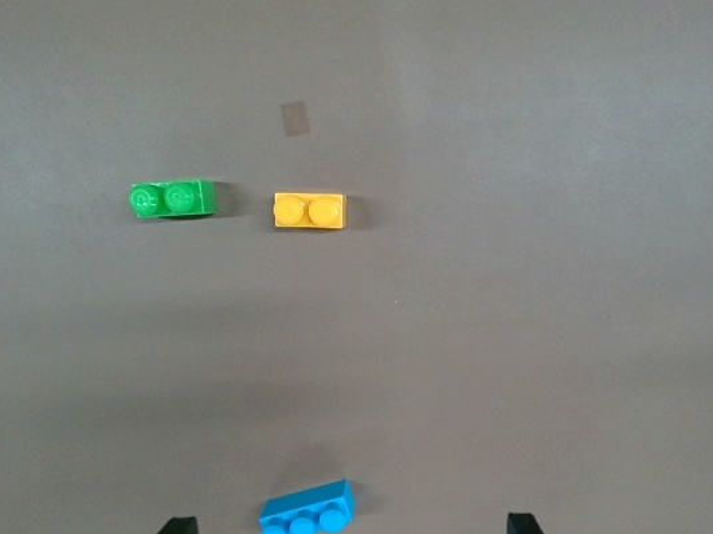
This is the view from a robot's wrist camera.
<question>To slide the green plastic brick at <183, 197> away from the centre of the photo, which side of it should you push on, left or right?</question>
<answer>Right.</answer>
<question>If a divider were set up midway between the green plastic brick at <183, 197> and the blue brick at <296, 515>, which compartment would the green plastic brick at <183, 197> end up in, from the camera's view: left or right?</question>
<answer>Left.</answer>
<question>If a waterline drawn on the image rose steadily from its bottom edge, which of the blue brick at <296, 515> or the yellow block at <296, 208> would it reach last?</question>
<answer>The yellow block.</answer>
